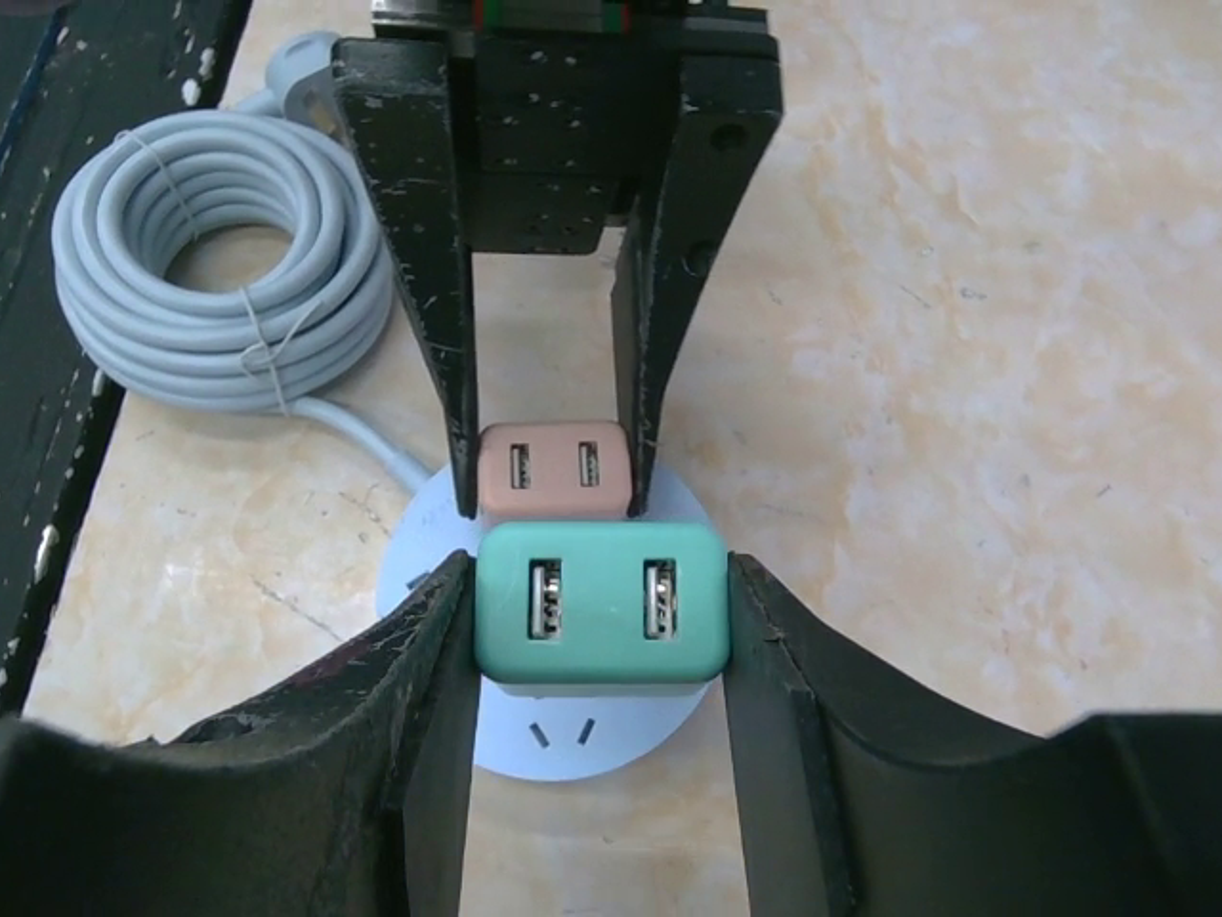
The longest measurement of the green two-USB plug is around 1.5 in.
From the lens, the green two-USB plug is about 5.1 in away.
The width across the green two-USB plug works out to 1.0 in.
